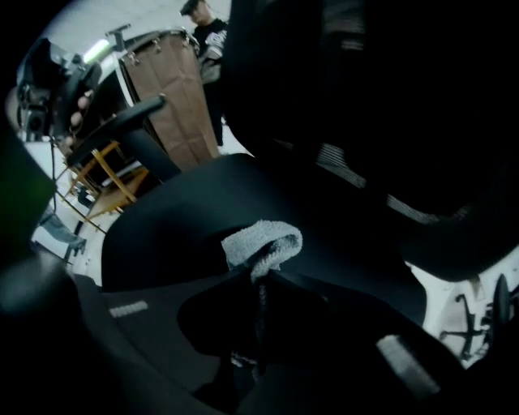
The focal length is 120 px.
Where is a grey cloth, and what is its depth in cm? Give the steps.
Pixel: (278, 246)
Endpoints: (228, 266), (298, 229)
Size in pixels = √((298 − 228)² + (266 − 229)²) = 79 px
Actual size ≈ 6.9 cm
Depth = focal length × actual size / size in pixels = 120 × 6.9 / 79 = 10.5 cm
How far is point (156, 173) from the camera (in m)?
0.237
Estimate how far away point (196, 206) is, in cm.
19.7
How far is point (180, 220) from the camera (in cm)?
17.9
